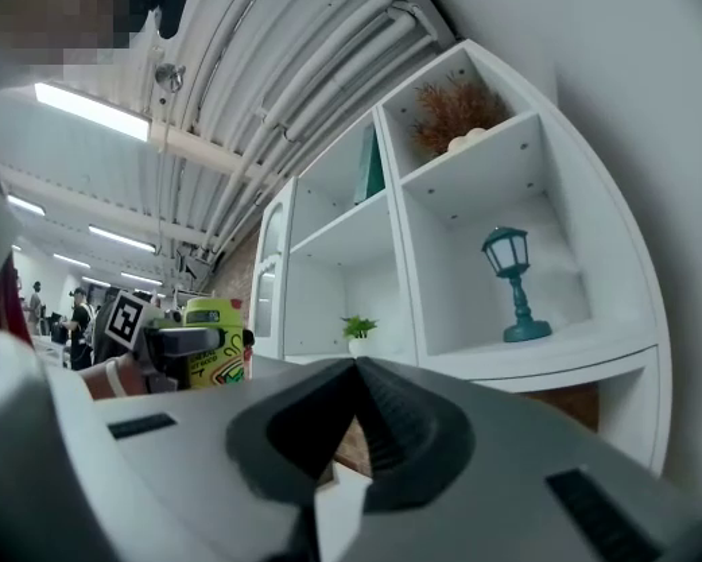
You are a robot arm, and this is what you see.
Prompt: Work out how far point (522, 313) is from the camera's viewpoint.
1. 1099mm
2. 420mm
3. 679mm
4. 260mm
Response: 4

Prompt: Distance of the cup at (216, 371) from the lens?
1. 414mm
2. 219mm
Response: 2

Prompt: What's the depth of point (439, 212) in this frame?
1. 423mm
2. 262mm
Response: 1

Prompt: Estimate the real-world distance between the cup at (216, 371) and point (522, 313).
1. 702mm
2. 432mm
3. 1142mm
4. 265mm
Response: 2

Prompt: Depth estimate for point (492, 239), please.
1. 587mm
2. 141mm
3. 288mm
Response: 3

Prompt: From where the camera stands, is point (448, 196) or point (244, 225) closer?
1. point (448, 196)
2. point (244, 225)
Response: 1

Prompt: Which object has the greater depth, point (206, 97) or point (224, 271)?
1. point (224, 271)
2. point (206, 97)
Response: 1

